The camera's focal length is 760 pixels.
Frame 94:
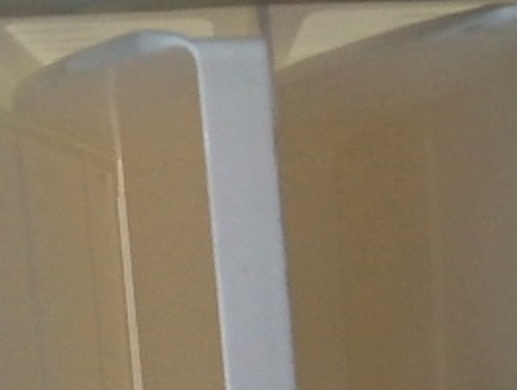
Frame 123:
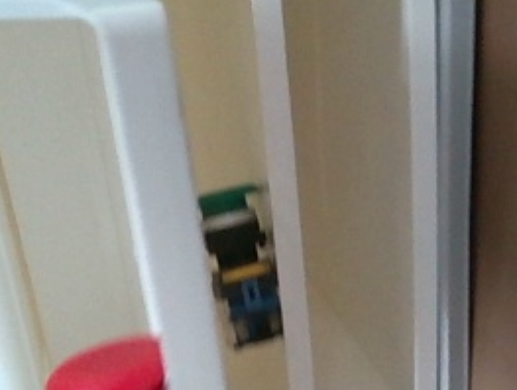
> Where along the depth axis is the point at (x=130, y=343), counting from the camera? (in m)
Around 0.229 meters.
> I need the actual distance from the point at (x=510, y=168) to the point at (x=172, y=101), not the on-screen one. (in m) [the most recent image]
Around 0.191 meters.
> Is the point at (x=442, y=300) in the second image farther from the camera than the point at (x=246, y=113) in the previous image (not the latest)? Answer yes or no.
Yes.
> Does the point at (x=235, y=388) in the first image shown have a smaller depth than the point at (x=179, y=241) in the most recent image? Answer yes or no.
Yes.
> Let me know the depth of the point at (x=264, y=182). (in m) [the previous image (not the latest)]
Around 0.127 meters.
